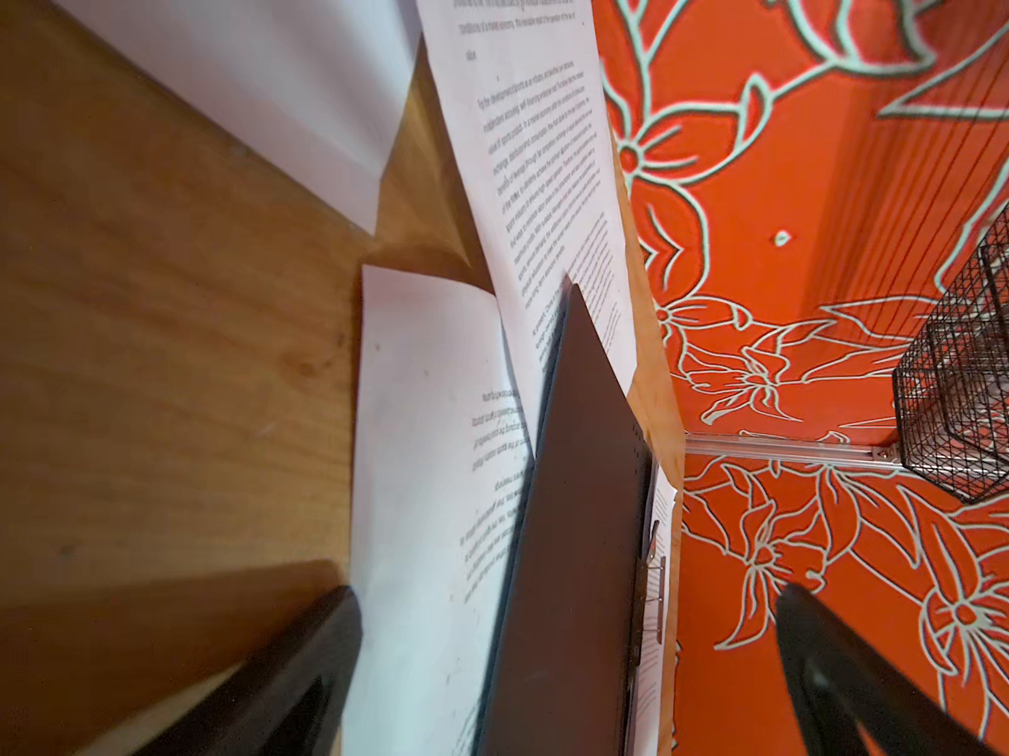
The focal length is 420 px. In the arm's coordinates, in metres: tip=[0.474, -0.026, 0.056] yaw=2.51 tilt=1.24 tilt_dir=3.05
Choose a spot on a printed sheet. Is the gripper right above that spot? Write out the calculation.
Printed sheet: at (432, 458)
Going straight down, the gripper lands at: (397, 575)
Gap right in the image ≈ 0.013 m
Gap up in the image ≈ 0.027 m
Image right, in the arm's axes = (cos(yaw), sin(yaw)) = (cos(2.51), sin(2.51)) = (-0.807, 0.590)
Image up, in the arm's axes = (-sin(yaw), cos(yaw)) = (-0.590, -0.807)
Move = gap right * image right + gap up * image up = 0.013 * (-0.807, 0.590) + 0.027 * (-0.590, -0.807) = (-0.026, -0.014) m
New position = tip + move = (0.474, -0.026) + (-0.026, -0.014) = (0.448, -0.040) m
Length of the move = sqrt((-0.026)^2 + (-0.014)^2) = 0.030 m
Lined up (within 0.02 m)? 0.030 >= 0.02, so no
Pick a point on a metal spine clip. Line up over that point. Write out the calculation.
Metal spine clip: at (653, 574)
Going straight down, the gripper lands at: (397, 575)
Gap right in the image ≈ 0.318 m
Gap up in the image ≈ -0.119 m
Image right, in the arm's axes = (cos(yaw), sin(yaw)) = (cos(2.51), sin(2.51)) = (-0.807, 0.590)
Image up, in the arm's axes = (-sin(yaw), cos(yaw)) = (-0.590, -0.807)
Move = gap right * image right + gap up * image up = 0.318 * (-0.807, 0.590) + (-0.119) * (-0.590, -0.807) = (-0.186, 0.284) m
New position = tip + move = (0.474, -0.026) + (-0.186, 0.284) = (0.288, 0.258) m
Length of the move = sqrt((-0.186)^2 + 0.284^2) = 0.339 m
Lined up before moving (within 0.02 m)? 0.339 >= 0.02, so no
